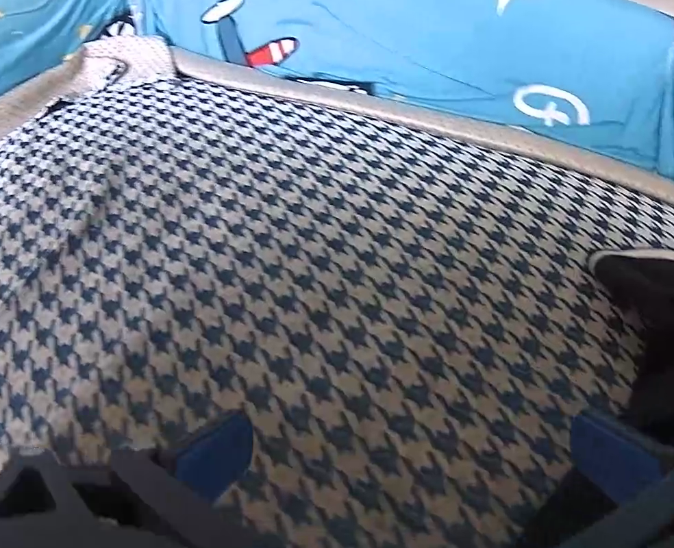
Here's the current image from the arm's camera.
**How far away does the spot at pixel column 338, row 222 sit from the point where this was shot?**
0.382 meters.

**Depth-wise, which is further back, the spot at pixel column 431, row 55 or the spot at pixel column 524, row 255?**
The spot at pixel column 431, row 55.

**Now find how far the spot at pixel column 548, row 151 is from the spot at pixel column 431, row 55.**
0.162 meters.

